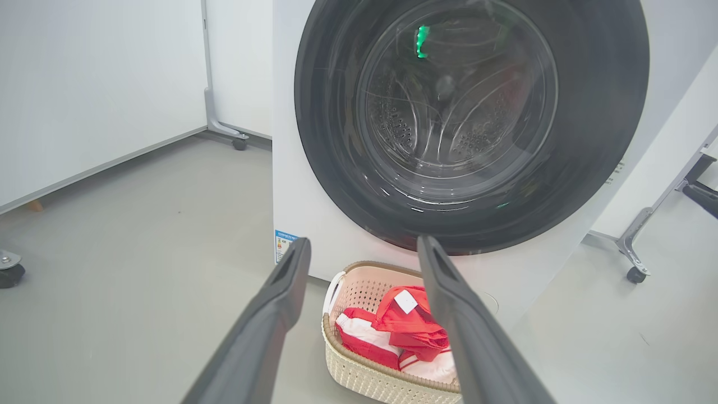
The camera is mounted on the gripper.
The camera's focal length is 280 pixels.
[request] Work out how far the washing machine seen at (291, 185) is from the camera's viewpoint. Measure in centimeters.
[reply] roughly 58.6 cm
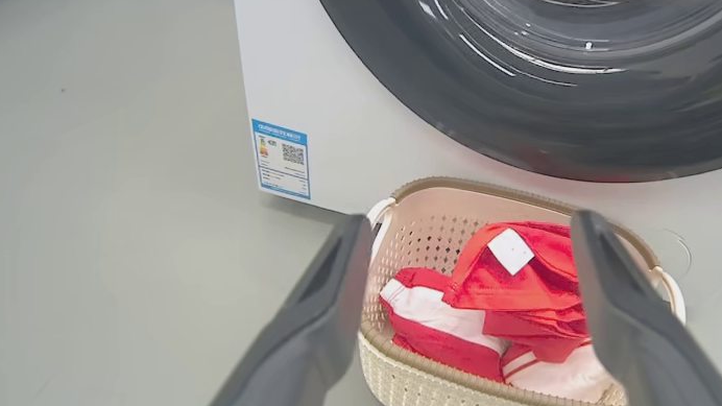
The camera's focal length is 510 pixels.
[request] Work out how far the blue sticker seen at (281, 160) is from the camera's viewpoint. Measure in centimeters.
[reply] roughly 66.0 cm
